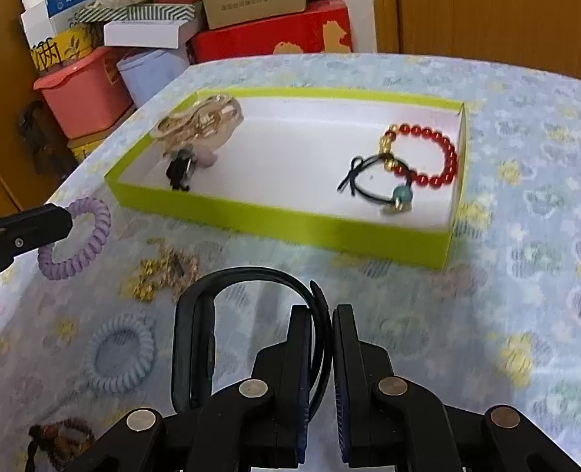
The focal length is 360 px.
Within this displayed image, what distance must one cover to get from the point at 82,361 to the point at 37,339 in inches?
2.31

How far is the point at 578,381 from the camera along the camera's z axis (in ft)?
0.43

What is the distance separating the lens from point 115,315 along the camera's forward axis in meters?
0.22

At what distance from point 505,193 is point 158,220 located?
0.877ft

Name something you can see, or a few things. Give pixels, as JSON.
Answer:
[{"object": "black hair band", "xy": [249, 325]}]

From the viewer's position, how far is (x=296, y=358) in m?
0.09

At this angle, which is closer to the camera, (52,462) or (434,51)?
(52,462)

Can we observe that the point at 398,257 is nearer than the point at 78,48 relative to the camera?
Yes

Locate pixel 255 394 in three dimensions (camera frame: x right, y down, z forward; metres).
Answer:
(-0.008, 0.036, 0.077)

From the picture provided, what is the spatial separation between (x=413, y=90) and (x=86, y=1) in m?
0.96

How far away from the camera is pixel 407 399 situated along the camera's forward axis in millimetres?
73

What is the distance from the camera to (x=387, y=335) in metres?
0.18

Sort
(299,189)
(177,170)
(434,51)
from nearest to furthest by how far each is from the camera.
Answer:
(299,189), (177,170), (434,51)

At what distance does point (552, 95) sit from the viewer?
304mm

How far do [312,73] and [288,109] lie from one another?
4.50 inches

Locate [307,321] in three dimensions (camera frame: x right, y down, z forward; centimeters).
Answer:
(0.5, 2.6, 11.0)

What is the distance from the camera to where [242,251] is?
9.42 inches

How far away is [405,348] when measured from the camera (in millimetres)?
172
